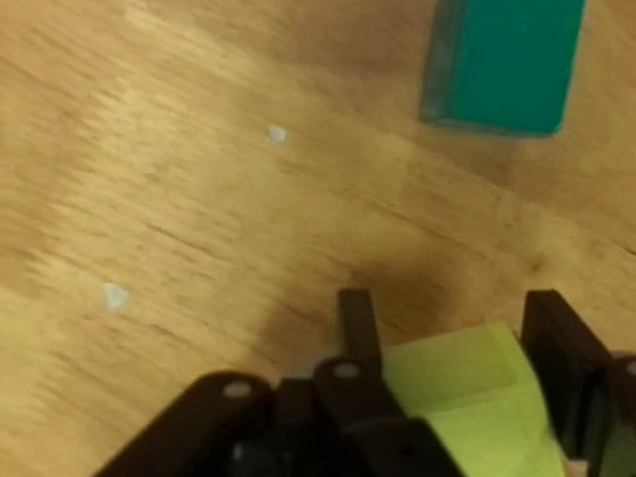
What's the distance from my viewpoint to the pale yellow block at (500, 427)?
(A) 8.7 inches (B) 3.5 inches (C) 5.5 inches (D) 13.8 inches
(C)
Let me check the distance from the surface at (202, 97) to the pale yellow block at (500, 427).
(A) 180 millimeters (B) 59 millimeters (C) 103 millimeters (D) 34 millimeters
(C)
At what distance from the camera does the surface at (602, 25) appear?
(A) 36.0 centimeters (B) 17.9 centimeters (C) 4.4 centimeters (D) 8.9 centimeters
(B)
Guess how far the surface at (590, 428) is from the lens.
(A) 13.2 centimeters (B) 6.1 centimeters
(A)
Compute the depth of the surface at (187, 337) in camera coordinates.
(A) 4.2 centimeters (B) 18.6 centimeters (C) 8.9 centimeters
(B)
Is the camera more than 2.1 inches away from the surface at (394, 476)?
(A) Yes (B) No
(A)
